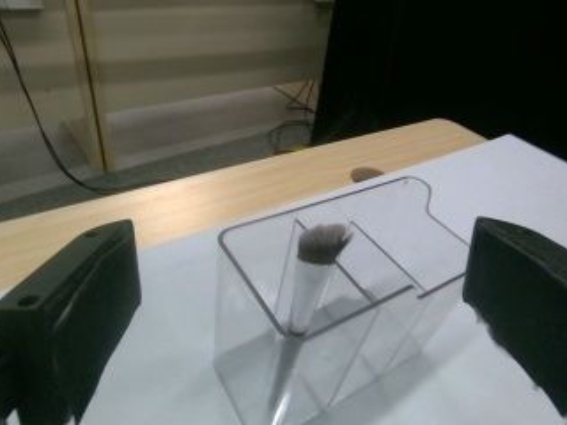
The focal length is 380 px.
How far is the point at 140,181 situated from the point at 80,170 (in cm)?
23.4

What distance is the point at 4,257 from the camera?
28.0cm

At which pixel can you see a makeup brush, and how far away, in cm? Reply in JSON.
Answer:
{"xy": [305, 293], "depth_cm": 11.2}

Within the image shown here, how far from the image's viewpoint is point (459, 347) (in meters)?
0.26

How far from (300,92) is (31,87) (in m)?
1.27

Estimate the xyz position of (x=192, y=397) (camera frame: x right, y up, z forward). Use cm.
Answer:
(-5.0, -10.1, 20.6)

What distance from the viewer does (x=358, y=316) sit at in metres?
0.14

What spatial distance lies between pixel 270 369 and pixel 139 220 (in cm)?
22.9

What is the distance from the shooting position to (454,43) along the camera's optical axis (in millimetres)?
1124

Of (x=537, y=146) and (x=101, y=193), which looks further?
(x=101, y=193)

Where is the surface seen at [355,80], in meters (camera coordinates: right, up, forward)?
(0.249, 0.463, 1.356)

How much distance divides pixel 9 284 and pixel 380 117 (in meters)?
1.40

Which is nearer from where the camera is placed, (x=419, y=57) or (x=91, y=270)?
(x=91, y=270)

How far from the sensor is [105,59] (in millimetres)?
1165

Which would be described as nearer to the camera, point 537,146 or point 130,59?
point 537,146

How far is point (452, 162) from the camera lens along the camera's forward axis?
0.47 m

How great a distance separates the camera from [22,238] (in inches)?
11.72

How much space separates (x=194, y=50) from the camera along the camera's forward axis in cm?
133.0
